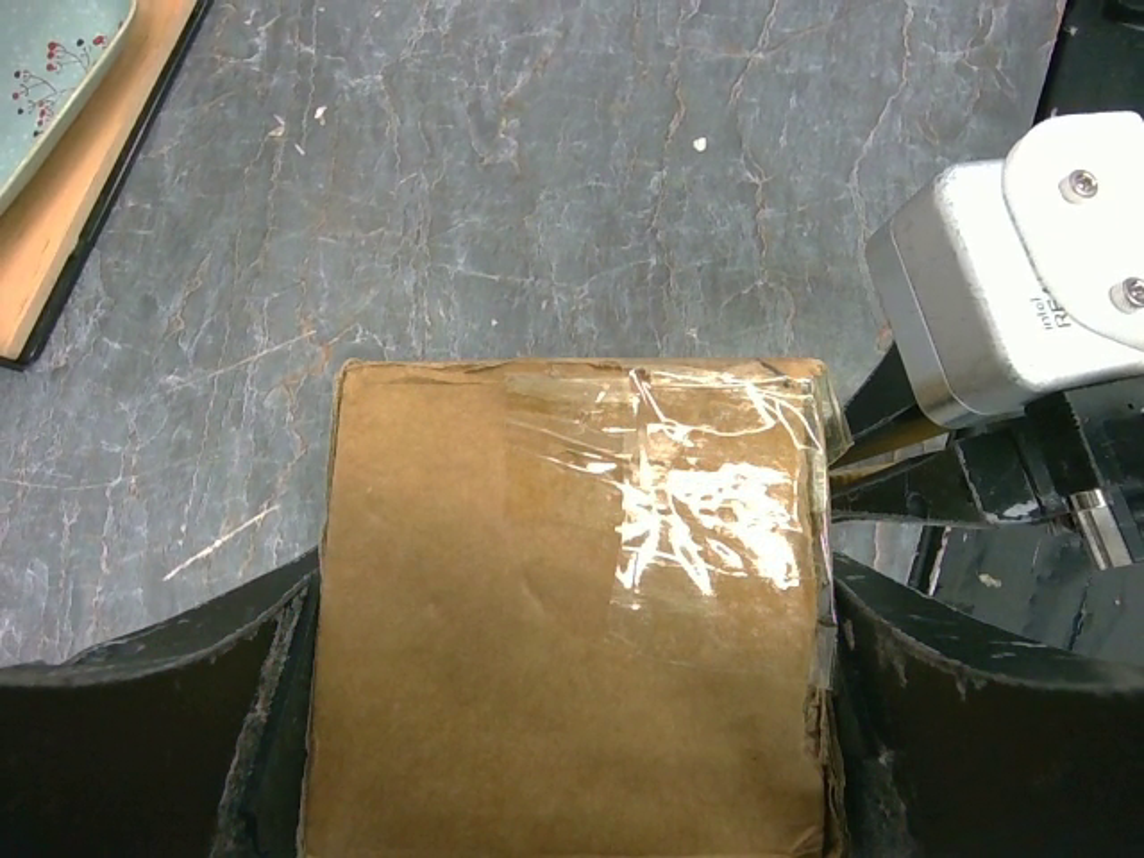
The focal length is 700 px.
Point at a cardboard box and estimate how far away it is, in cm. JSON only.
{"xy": [578, 633], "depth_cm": 9.3}
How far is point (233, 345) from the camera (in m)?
0.358
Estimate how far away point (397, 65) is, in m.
0.374
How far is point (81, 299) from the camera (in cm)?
37.1
